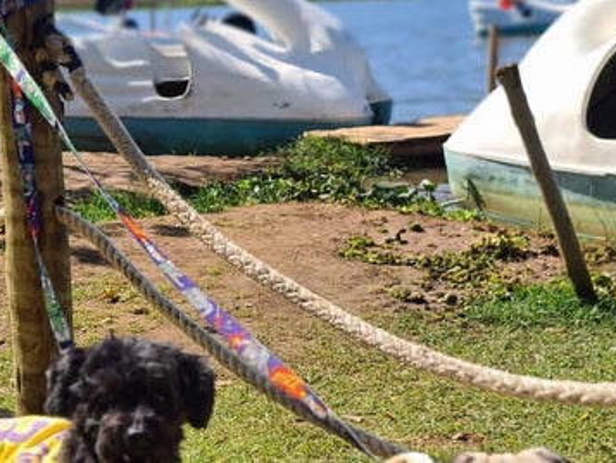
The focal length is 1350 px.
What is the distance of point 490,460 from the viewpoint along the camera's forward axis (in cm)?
294

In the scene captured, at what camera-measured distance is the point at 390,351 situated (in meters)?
3.25

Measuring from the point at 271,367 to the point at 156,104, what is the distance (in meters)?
8.09

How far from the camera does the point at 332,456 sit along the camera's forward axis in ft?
16.0

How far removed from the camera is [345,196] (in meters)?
9.16

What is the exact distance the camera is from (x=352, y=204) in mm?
9037

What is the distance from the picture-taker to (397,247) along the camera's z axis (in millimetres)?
8057

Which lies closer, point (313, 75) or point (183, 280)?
point (183, 280)

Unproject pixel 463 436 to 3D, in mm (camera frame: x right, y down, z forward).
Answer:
(586, 774, 5145)

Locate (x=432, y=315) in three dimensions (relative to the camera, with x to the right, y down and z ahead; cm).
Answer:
(62, 42, 683)

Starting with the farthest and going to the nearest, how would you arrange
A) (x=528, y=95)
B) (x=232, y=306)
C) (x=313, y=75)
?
(x=313, y=75)
(x=528, y=95)
(x=232, y=306)

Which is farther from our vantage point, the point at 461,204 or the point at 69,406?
the point at 461,204

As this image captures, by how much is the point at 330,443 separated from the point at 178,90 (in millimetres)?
7469

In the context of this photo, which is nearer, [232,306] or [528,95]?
[232,306]

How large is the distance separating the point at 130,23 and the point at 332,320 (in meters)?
19.6

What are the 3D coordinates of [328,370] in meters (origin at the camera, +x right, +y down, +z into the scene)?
(0.09, 0.62, 5.99)

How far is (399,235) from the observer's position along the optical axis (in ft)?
27.2

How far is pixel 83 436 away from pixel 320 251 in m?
4.62

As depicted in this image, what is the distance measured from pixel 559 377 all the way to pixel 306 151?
4155 mm

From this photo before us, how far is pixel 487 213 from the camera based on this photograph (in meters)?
9.46

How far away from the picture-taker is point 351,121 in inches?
439

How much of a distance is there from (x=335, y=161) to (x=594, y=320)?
312 cm

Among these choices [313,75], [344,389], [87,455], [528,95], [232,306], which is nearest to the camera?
[87,455]
